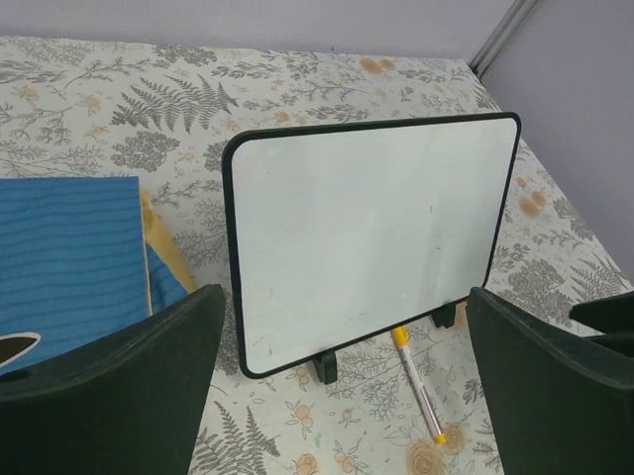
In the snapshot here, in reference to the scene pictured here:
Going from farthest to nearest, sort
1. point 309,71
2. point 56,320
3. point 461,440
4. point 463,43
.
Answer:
point 463,43 > point 309,71 > point 461,440 > point 56,320

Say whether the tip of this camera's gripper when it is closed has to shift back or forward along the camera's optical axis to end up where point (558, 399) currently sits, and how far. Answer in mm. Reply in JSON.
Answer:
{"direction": "back", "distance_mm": 68}

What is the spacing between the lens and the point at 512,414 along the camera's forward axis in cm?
10.4

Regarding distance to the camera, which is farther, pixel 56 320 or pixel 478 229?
pixel 478 229

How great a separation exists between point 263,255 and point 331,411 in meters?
0.173

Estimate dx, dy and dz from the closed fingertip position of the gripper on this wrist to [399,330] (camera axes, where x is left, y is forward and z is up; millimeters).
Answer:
(-78, 302, -79)

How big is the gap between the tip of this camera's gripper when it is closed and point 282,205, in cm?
17.2

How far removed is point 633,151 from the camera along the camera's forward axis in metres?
0.662

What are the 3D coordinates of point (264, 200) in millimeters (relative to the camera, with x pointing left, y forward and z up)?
(36, 303, 26)

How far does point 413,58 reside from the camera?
79.1 centimetres

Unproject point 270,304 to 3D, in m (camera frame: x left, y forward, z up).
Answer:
(0.036, 0.342, -0.053)

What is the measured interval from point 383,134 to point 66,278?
11.18 inches

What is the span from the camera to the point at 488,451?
1.368ft

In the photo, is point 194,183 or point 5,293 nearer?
point 5,293

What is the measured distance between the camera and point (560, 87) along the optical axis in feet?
2.462

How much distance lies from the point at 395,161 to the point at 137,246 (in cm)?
24.0

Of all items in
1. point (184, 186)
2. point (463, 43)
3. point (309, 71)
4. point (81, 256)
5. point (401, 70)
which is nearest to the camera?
point (81, 256)

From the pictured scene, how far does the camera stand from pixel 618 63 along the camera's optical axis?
2.158 feet

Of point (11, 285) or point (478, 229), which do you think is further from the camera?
point (478, 229)

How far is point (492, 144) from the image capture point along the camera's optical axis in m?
0.395

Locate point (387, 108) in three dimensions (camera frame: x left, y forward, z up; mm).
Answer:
(-114, 678, 208)

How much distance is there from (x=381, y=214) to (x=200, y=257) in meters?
0.192

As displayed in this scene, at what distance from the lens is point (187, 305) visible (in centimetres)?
12.3

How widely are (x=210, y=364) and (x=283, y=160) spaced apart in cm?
18.7

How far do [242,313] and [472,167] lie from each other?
9.71 inches

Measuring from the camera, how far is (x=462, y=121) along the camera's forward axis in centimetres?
36.6

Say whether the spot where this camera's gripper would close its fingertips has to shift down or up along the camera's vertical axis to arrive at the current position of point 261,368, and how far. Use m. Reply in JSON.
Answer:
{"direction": "down", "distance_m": 0.091}
